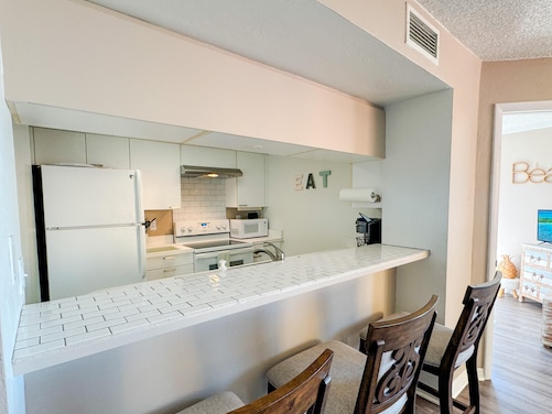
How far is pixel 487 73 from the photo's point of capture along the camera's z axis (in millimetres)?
2163

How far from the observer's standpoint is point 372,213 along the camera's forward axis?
8.34 ft

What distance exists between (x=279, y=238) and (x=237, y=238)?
53 centimetres

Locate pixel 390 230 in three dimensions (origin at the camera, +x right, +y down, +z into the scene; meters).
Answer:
(0.84, 0.18, 2.20)

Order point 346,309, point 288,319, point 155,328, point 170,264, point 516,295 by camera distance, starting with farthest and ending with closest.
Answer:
point 516,295 > point 170,264 > point 346,309 > point 288,319 > point 155,328

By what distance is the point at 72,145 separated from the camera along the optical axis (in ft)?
8.15

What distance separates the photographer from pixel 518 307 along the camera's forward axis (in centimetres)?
378

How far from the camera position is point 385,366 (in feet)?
3.27

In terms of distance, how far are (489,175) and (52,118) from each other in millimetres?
2581

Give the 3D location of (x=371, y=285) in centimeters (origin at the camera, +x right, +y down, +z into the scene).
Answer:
(66, 55, 203)

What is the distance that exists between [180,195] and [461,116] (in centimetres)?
263

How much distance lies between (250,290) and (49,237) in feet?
5.88

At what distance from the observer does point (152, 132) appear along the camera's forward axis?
1.35 m

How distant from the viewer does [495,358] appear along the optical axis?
2579mm

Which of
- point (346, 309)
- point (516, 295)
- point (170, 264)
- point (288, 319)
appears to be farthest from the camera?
point (516, 295)

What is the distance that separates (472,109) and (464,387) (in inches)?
78.1

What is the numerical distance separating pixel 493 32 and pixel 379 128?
2.49 ft

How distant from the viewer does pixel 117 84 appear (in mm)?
1071

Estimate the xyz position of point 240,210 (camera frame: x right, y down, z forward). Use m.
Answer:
(-0.50, 0.07, 4.04)

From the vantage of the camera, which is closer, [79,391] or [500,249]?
[79,391]

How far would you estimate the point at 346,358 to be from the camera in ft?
4.63

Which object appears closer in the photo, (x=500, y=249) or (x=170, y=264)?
(x=170, y=264)

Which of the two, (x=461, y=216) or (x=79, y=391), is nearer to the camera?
(x=79, y=391)
